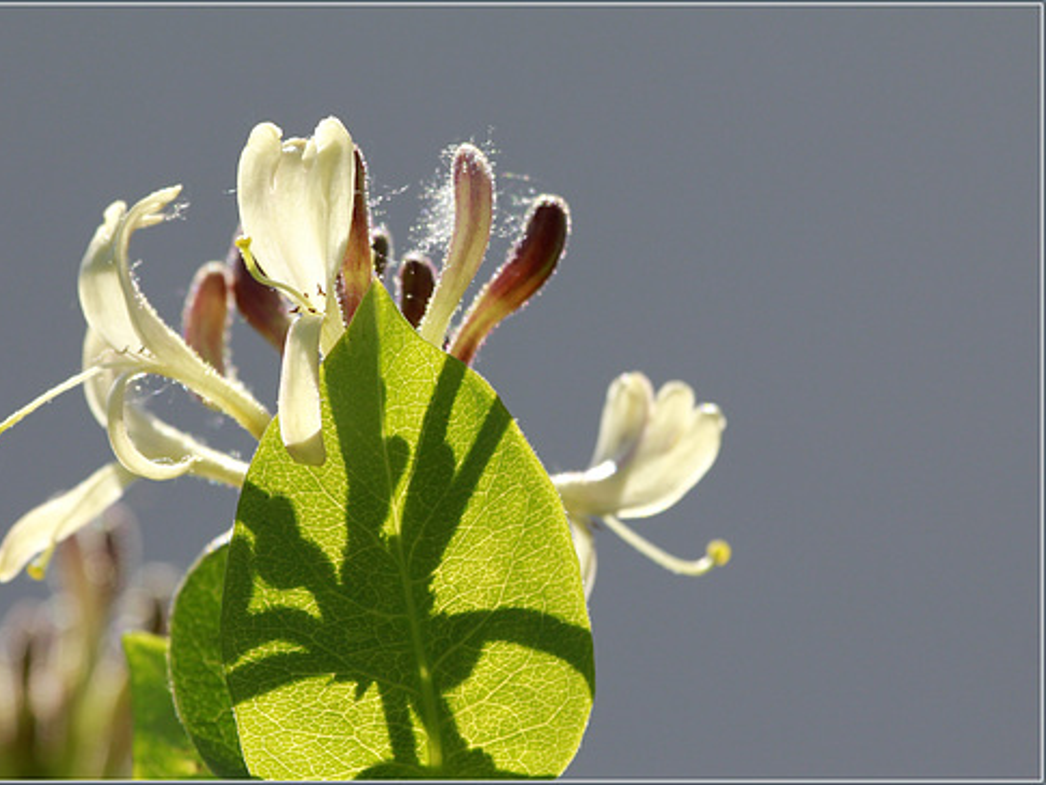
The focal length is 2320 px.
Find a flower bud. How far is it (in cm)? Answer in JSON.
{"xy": [356, 249], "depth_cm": 18.3}
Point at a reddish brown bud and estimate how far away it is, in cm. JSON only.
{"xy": [516, 274], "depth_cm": 20.0}
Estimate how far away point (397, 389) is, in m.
0.168
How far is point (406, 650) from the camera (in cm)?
17.4
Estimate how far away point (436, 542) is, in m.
0.171
